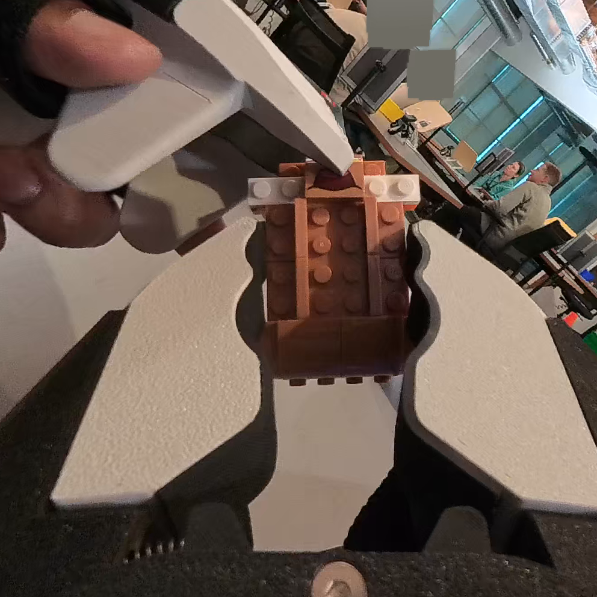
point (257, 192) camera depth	13.6 centimeters
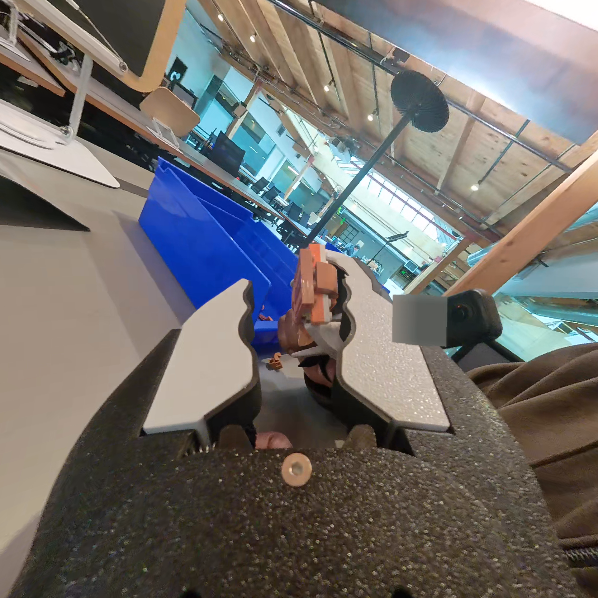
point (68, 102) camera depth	139.5 centimeters
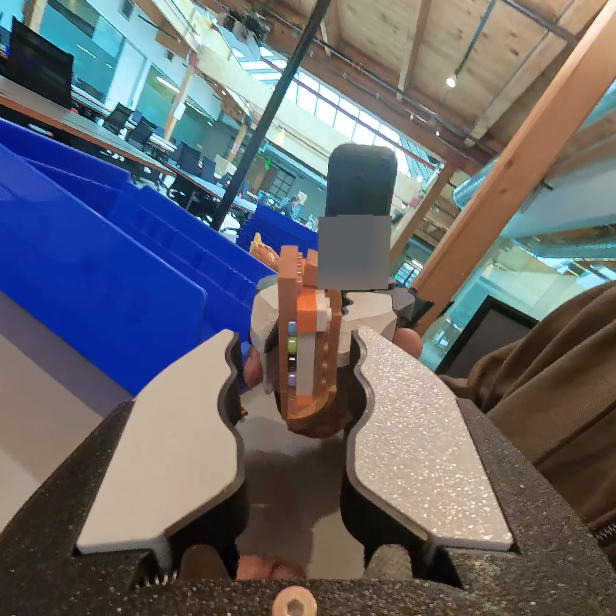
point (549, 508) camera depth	6.4 centimeters
